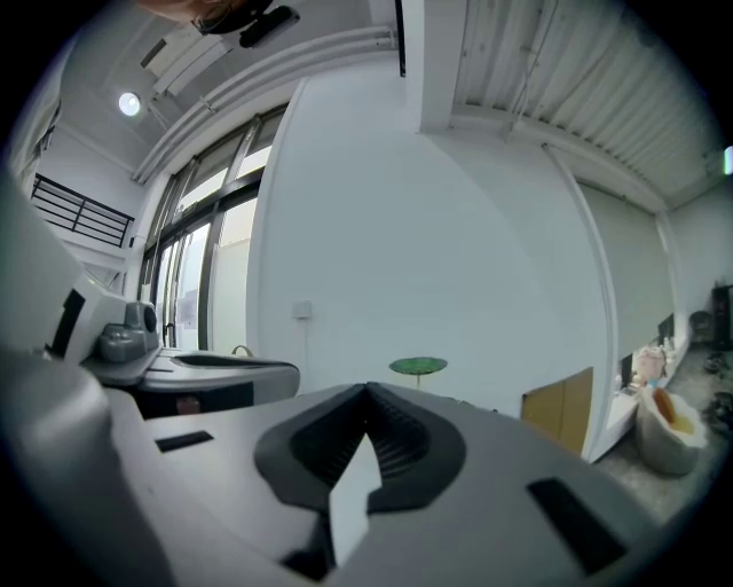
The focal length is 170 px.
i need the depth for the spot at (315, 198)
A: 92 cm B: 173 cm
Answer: A
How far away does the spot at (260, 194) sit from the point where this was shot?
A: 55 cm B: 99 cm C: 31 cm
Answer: B
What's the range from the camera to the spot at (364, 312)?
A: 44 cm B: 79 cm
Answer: B
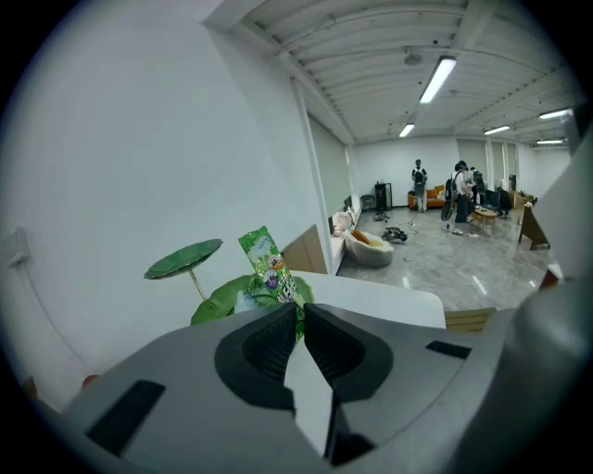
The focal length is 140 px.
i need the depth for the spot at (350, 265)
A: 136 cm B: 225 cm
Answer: B
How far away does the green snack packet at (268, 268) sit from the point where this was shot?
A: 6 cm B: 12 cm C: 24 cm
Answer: B
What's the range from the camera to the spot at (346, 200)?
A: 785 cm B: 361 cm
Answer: B
